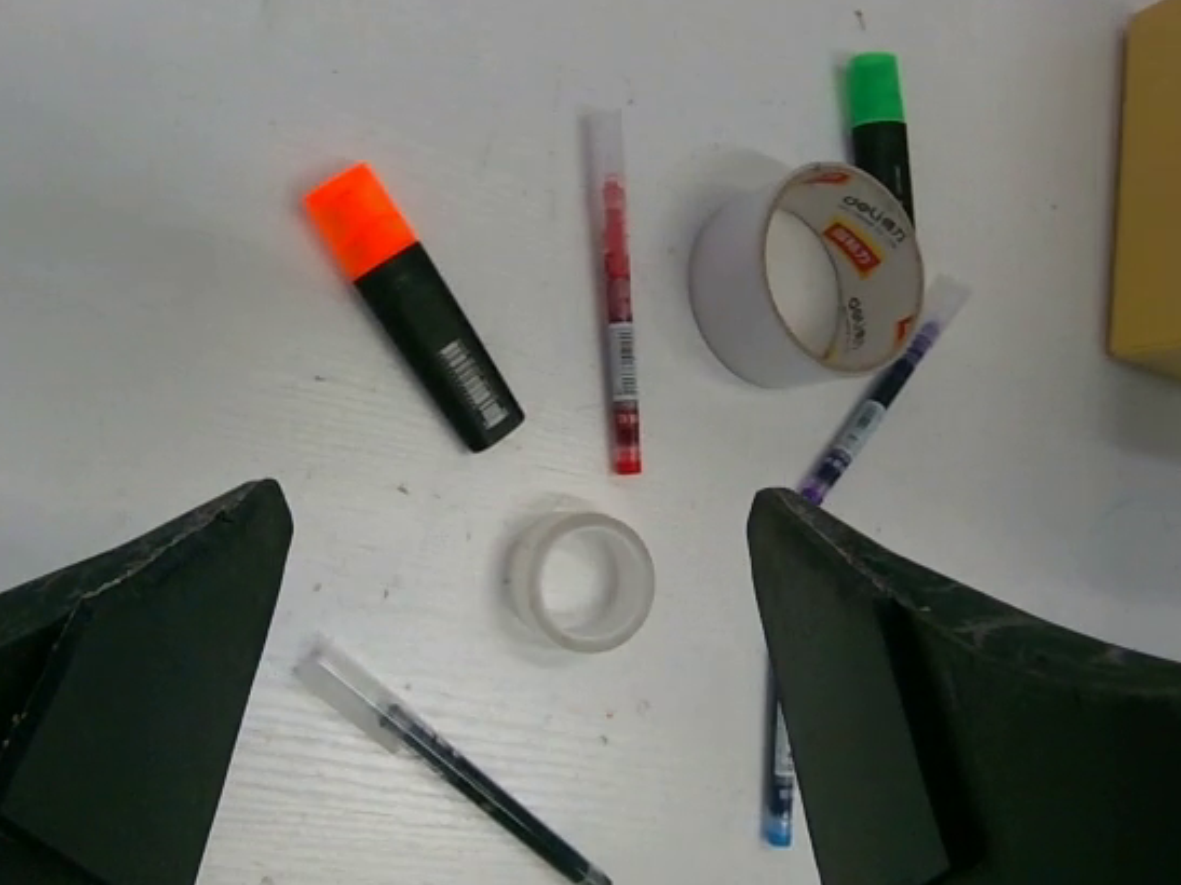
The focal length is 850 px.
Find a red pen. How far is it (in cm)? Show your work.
Pixel: (614, 316)
Edge pixels: (603, 113), (627, 473)
Size in pixels = sqrt((627 - 603)**2 + (473 - 113)**2) = 361 px
True size ~ 14.3 cm
Depth = focal length * true size / size in pixels = 850 * 14.3 / 361 = 33.7 cm
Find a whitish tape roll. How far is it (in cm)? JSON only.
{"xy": [577, 577], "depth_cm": 31.4}
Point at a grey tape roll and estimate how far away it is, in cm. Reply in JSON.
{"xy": [810, 275], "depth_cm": 37.5}
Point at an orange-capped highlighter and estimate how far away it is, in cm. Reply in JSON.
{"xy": [411, 303], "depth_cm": 28.5}
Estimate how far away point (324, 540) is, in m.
0.28
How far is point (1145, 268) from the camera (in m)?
0.44
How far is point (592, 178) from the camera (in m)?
0.34
